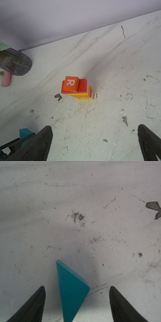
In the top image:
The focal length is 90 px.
Input: Report the distance the teal triangle at column 25, row 133 lies ahead of the fingertips along the gripper's heading. Answer in millimeters. Digits only.
Output: 138
Input: What left/right and up/down correction puts the teal triangle at column 25, row 133 dead ahead of the jaws? Answer in millimeters. Digits only. Use signs: + is right and up.
Output: (-233, -211)
